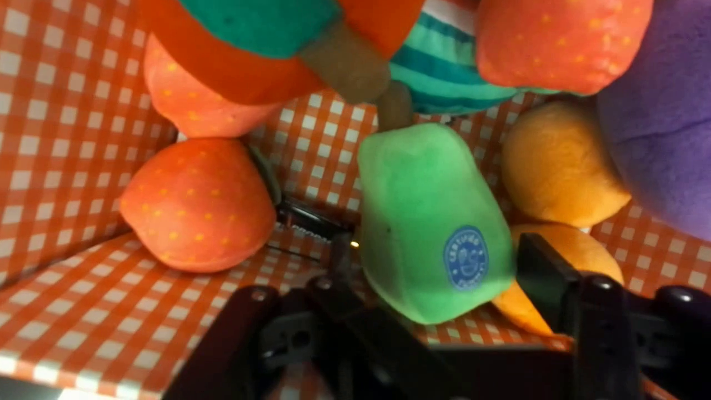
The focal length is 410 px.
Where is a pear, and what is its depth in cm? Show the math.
Location: (425, 195)
Opposite edges: (377, 133), (468, 311)
Size in pixels = sqrt((468 - 377)**2 + (311 - 133)**2) = 200 px
Actual size ~ 7.6 cm
Depth = focal length * actual size / size in pixels = 410 * 7.6 / 200 = 15.6 cm
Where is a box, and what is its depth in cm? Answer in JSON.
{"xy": [56, 183], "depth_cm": 12.9}
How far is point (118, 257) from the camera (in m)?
0.152
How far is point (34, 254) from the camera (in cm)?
12.9
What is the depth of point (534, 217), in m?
0.183
